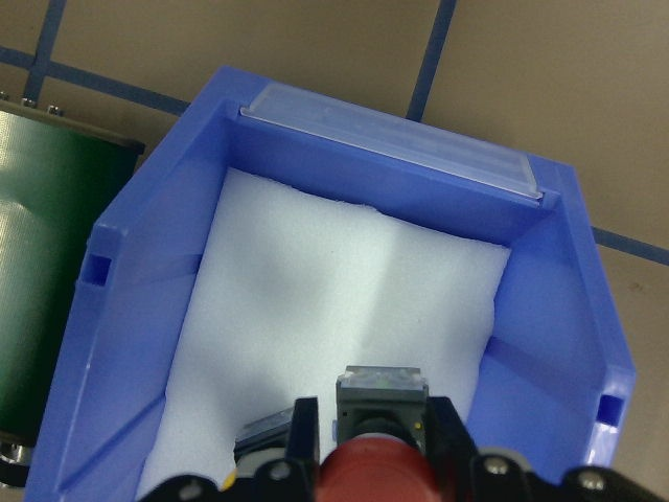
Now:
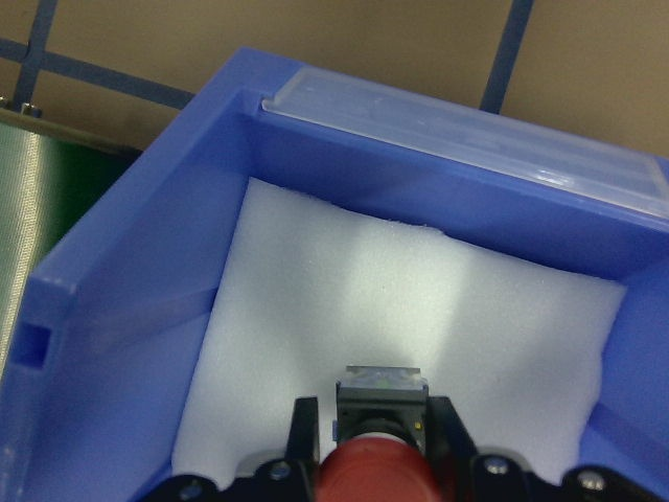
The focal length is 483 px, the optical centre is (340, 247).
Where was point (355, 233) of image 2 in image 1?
[311, 211]
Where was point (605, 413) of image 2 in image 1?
[498, 343]
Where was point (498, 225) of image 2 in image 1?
[416, 203]
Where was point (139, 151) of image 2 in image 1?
[142, 143]
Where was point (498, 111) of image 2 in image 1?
[419, 118]
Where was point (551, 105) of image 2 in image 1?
[460, 114]
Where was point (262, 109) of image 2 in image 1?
[241, 114]
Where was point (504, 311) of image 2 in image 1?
[423, 268]
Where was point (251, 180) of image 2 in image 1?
[229, 169]
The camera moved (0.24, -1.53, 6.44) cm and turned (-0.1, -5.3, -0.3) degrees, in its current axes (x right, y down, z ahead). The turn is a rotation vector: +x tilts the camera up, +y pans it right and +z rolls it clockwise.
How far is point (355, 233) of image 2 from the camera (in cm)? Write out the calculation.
Match in image 1: (311, 211)
Lens distortion: small
With the camera's turn undone = (311, 211) rotated by (0.1, 5.3, 0.3) degrees = (356, 210)
Parallax in y = 210 − 233 = -23 px
Pixels from centre = 210 − 247 = -37 px
Depth = (focal length × move down − pixels from centre × move ahead) ÷ parallax = (483 × (-1.53) − (-37) × 6.44) ÷ (-23) = (-738.99 − (-238.28)) ÷ (-23) = -500.71 ÷ (-23) = 21.8 cm
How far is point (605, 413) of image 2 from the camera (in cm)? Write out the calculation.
Match in image 1: (498, 343)
Lens distortion: small
With the camera's turn undone = (498, 343) rotated by (0.1, 5.3, 0.3) degrees = (549, 347)
Parallax in y = 347 − 413 = -66 px
Pixels from centre = 347 − 247 = 100 px
Depth = (focal length × move down − pixels from centre × move ahead) ÷ parallax = (483 × (-1.53) − 100 × 6.44) ÷ (-66) = (-738.99 − 644) ÷ (-66) = -1382.99 ÷ (-66) = 21.0 cm
